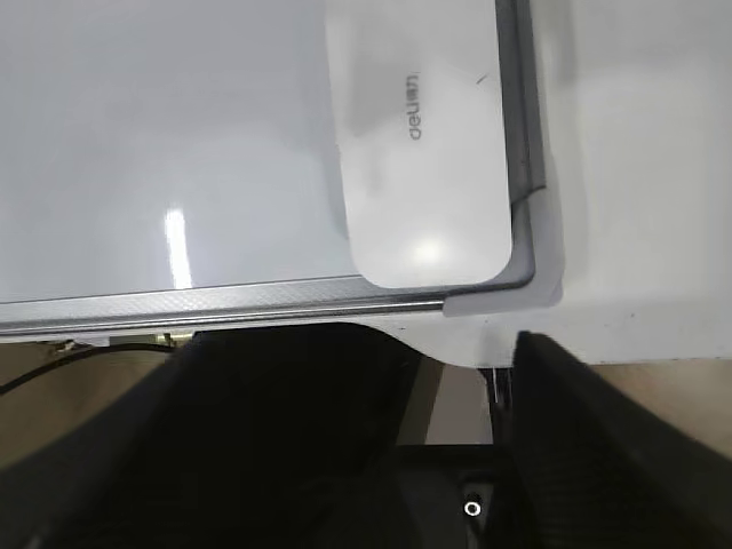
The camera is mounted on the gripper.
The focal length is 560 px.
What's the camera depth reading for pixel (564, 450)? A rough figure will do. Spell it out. Nine centimetres.
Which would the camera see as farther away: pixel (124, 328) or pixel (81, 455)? Pixel (124, 328).
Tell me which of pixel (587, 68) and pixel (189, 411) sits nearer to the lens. Pixel (189, 411).
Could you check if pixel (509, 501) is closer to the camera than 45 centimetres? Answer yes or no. Yes.
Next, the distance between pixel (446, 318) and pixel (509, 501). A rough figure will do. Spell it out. Eight centimetres.
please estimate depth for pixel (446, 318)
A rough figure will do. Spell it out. Twenty-five centimetres.
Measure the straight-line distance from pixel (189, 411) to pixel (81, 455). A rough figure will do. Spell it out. Three centimetres.
